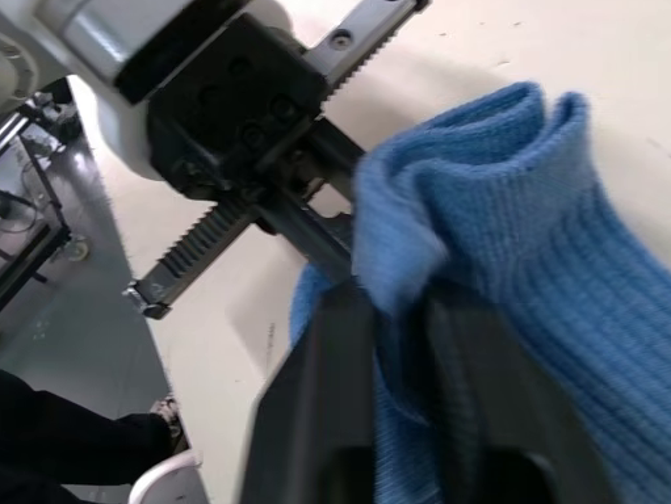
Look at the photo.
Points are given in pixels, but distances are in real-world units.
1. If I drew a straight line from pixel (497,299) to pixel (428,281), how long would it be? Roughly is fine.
Close to 23 mm.
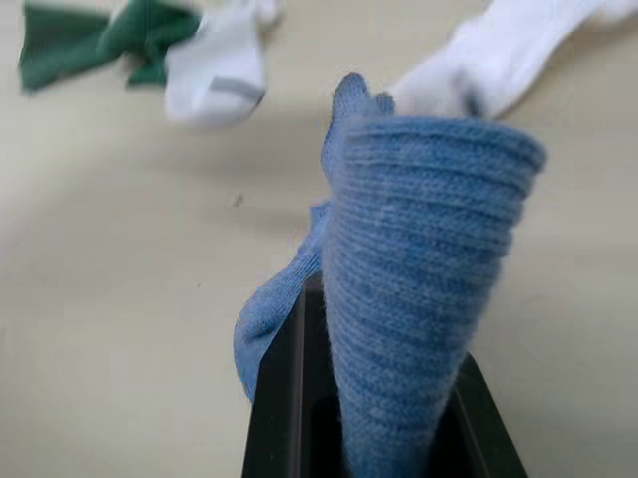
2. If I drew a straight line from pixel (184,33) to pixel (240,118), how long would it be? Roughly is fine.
Close to 118 mm.
